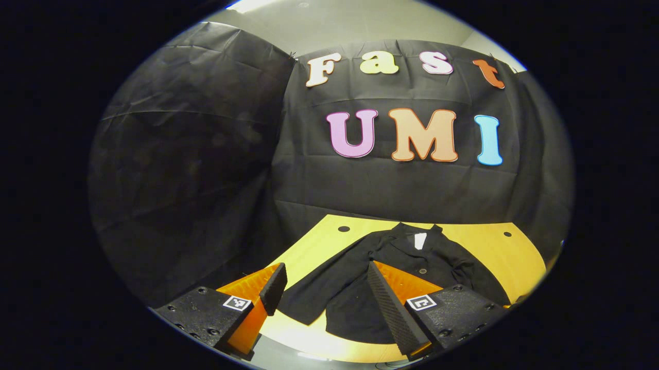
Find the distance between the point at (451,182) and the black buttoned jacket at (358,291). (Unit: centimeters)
68.7
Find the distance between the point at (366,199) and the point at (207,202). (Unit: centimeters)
77.3
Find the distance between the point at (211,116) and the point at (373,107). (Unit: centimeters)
77.3
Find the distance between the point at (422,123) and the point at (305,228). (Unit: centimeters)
95.9
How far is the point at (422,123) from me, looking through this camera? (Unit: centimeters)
62.9
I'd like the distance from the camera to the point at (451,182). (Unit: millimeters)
627
